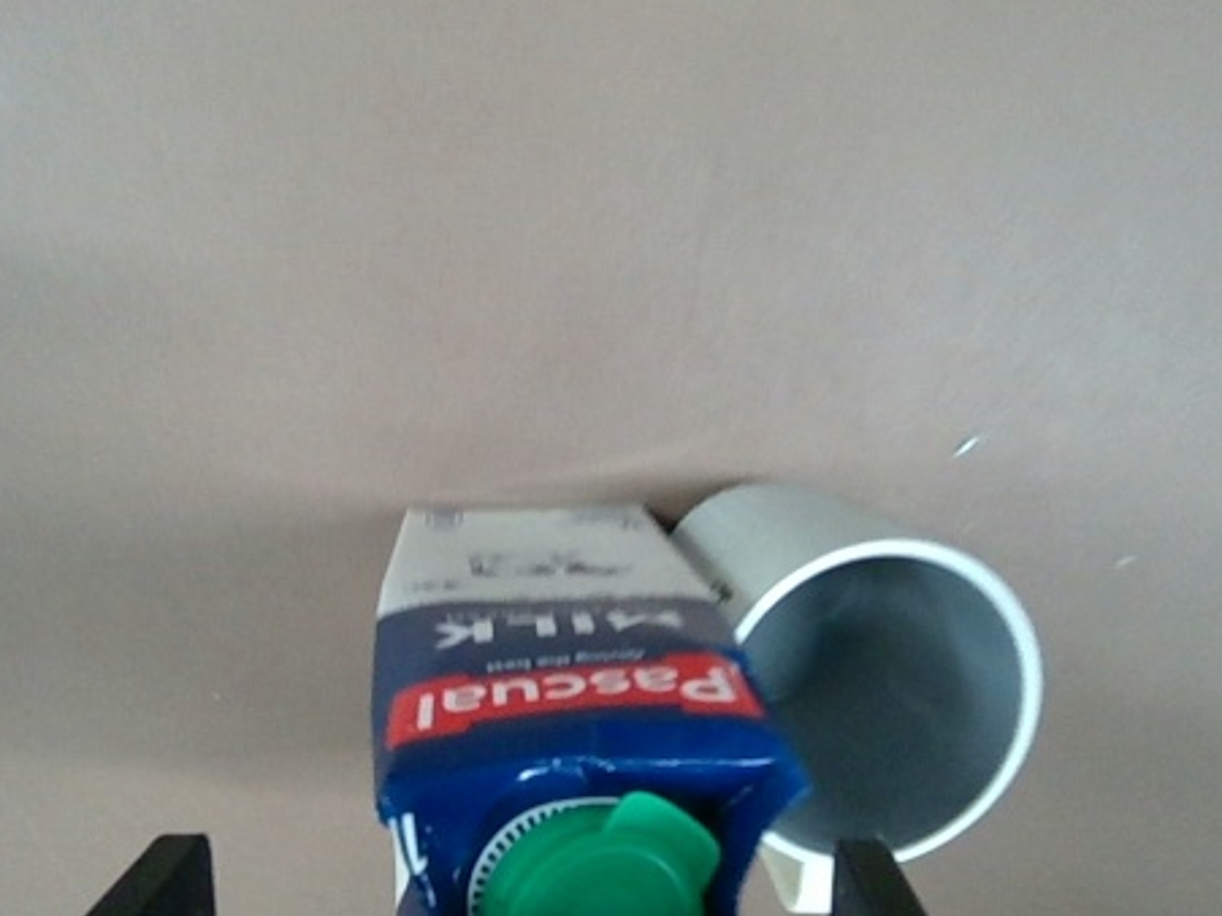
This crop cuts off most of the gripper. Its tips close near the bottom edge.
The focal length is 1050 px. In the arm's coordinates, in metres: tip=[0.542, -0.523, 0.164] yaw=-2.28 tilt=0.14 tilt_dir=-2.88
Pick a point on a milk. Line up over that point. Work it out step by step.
Milk: at (556, 795)
Going straight down, the gripper lands at: (522, 902)
Gap right in the image ≈ 0.006 m
Gap up in the image ≈ 0.018 m
Image right, in the arm's axes = (cos(yaw), sin(yaw)) = (cos(-2.28), sin(-2.28)) = (-0.651, -0.759)
Image up, in the arm's axes = (-sin(yaw), cos(yaw)) = (0.759, -0.651)
Move = gap right × image right + gap up × image up = 0.006 × (-0.651, -0.759) + 0.018 × (0.759, -0.651) = (0.010, -0.016) m
Goal = tip + move = (0.542, -0.523) + (0.010, -0.016) = (0.552, -0.539) m
Length of the move = √(0.010² + (-0.016)²) = 0.019 m
Lined up before moving (within 0.02 m)? 0.019 < 0.02, so yes
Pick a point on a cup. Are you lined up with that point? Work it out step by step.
Cup: at (884, 687)
Going straight down, the gripper lands at: (522, 902)
Gap right in the image ≈ 0.111 m
Gap up in the image ≈ -0.016 m, after correcting for the viewing angle (in raw pixels, the point is above the landing spot)
Image right, in the arm's axes = (cos(yaw), sin(yaw)) = (cos(-2.28), sin(-2.28)) = (-0.651, -0.759)
Image up, in the arm's axes = (-sin(yaw), cos(yaw)) = (0.759, -0.651)
Move = gap right × image right + gap up × image up = 0.111 × (-0.651, -0.759) + (-0.016) × (0.759, -0.651) = (-0.084, -0.074) m
Goal = tip + move = (0.542, -0.523) + (-0.084, -0.074) = (0.458, -0.597) m
Length of the move = √((-0.084)² + (-0.074)²) = 0.112 m
Lined up (within 0.02 m)? 0.112 ≥ 0.02, so no
